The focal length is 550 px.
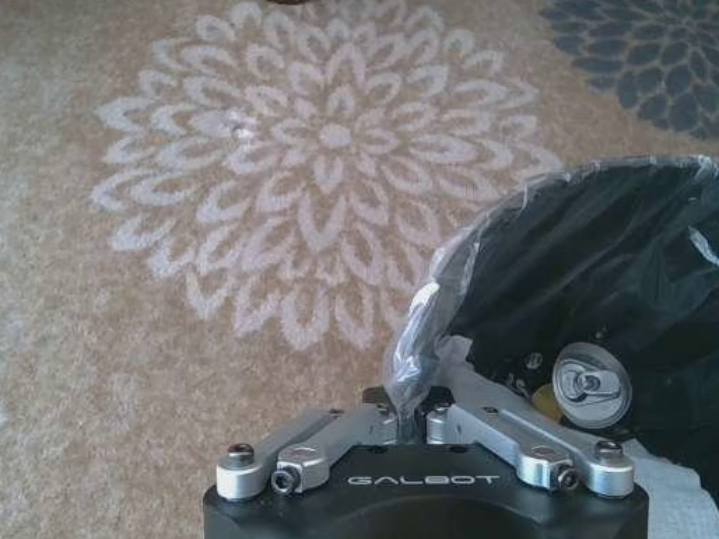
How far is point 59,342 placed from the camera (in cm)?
44.0

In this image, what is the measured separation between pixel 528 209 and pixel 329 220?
0.310m

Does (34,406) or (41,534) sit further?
(34,406)

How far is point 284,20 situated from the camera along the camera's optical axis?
61.7 cm

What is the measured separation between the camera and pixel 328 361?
17.53 inches

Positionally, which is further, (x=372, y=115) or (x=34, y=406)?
(x=372, y=115)

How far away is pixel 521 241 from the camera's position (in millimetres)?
224

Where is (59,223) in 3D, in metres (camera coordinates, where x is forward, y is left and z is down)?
(0.487, 0.261, -0.040)

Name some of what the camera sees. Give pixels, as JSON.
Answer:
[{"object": "trash bin", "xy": [655, 291]}]

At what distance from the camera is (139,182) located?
51.0 centimetres

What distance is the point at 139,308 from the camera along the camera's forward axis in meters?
0.456

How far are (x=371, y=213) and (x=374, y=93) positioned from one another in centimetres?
14.9

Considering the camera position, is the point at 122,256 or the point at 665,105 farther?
the point at 665,105

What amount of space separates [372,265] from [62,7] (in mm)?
452

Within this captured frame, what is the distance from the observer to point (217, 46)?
0.593m

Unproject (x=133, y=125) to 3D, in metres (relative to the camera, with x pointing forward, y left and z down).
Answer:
(0.539, 0.219, -0.140)

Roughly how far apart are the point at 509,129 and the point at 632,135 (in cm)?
13.5

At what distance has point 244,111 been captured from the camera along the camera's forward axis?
0.555 m
